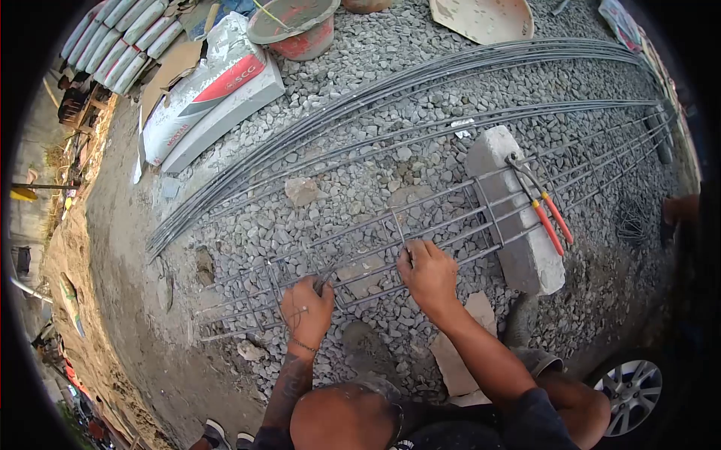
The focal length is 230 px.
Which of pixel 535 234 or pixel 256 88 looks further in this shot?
pixel 256 88

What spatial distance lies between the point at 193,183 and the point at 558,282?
1.086 meters

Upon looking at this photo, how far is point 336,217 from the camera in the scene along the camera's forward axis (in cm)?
59.4

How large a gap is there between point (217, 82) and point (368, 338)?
0.813m

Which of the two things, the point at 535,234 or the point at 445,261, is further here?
the point at 535,234

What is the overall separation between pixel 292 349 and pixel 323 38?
0.777 m

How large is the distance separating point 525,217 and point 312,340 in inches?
16.71

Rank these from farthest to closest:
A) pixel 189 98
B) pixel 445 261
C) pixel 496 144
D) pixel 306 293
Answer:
pixel 189 98 > pixel 496 144 > pixel 306 293 > pixel 445 261

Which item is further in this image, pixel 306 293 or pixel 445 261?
pixel 306 293

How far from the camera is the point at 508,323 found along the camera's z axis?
50.3 centimetres

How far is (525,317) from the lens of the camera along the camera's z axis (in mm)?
467

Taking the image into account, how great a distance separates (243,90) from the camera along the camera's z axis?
536 mm

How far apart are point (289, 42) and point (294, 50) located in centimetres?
4.7

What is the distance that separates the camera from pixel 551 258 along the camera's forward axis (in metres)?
0.333

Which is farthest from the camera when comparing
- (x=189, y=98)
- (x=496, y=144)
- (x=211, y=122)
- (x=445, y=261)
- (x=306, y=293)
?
(x=211, y=122)

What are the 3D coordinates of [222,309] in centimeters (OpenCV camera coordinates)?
(-45.9, 25.5, 62.3)

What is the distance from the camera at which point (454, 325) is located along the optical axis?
0.286m

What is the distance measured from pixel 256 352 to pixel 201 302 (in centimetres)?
28.2

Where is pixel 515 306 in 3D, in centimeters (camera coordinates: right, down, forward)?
(41.3, 20.1, 50.3)

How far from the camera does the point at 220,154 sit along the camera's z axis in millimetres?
657

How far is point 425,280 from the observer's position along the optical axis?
304 millimetres

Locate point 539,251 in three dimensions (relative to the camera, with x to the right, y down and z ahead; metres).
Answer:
(0.334, 0.037, 0.344)

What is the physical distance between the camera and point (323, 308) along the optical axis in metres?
0.335
